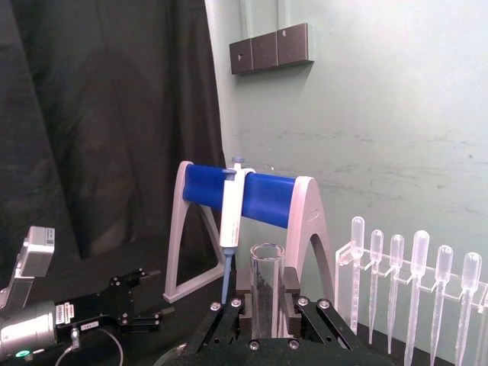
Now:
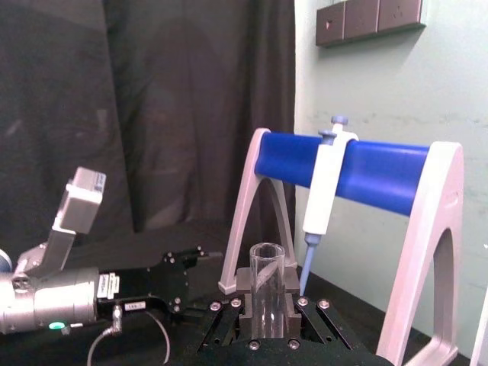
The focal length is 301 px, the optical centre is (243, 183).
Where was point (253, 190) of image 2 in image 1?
[184, 212]
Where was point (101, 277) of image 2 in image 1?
[57, 307]
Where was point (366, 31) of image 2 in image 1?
[270, 65]
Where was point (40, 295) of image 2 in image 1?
[6, 331]
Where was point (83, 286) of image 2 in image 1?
[43, 317]
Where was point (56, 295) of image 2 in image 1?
[19, 330]
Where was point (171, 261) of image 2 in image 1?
[117, 284]
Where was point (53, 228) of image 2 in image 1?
[15, 276]
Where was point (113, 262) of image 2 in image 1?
[65, 291]
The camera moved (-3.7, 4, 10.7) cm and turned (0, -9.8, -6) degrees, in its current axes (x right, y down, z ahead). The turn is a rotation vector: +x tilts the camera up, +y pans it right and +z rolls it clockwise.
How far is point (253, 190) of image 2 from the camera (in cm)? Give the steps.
In image 1: (184, 212)
Lens distortion: small
Without the rotation = (184, 212) rotated by (0, 9.8, 6) degrees = (233, 208)
Parallax in x = 233 - 253 = -20 px
Pixels from centre = 233 - 243 = -10 px
Depth = (focal length * move right - pixels from centre * move ahead) / parallax = (301 * (-3.7) - (-10) * 10.7) / (-20) = (-1113.7 - (-107)) / (-20) = -1006.7 / (-20) = 50.3 cm
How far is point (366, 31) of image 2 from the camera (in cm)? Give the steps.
In image 1: (270, 65)
Lens distortion: small
Without the rotation = (270, 65) rotated by (0, 9.8, 6) degrees = (336, 67)
Parallax in y = 67 - 31 = 36 px
Pixels from centre = 67 - 183 = -116 px
Depth = (focal length * move down - pixels from centre * move ahead) / parallax = (301 * 4 - (-116) * 10.7) / 36 = (1204 - (-1241.2)) / 36 = 2445.2 / 36 = 67.9 cm
